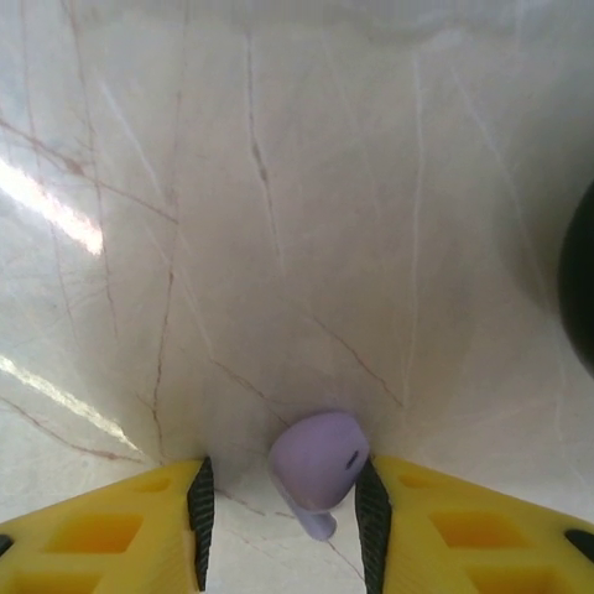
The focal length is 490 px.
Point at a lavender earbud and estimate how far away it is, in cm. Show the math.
Pixel: (317, 460)
Edge pixels: (271, 448), (353, 486)
Apparent size = √((353 − 271)² + (486 − 448)²) = 90 px
True size ≈ 1.6 cm
Distance from the camera = focal length × true size ÷ apparent size = 490 × 1.6 ÷ 90 = 8.7 cm
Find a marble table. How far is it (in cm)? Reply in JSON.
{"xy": [134, 186], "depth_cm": 6.2}
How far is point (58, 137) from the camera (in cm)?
5.9
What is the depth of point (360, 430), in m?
0.085
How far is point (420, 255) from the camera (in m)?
0.068
